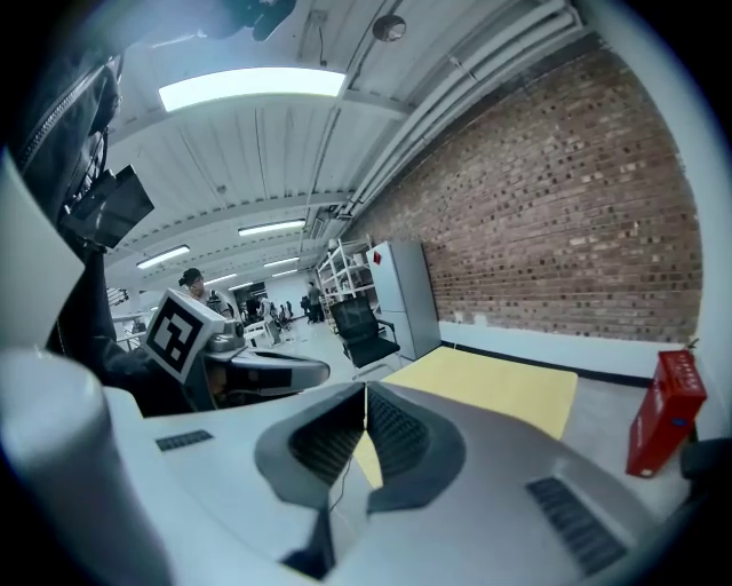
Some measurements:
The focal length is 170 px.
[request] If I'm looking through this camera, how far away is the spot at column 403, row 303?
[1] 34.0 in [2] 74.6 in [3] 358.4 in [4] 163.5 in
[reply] [2]
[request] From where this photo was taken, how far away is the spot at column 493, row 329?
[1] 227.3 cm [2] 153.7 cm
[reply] [2]
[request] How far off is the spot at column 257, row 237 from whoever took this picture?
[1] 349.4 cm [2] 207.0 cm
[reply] [1]
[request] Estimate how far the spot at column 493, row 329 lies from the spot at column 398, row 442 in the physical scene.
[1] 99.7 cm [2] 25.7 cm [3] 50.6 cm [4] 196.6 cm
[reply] [4]
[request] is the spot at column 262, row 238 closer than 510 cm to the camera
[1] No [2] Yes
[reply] [2]
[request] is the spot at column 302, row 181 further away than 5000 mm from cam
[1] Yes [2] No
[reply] [2]
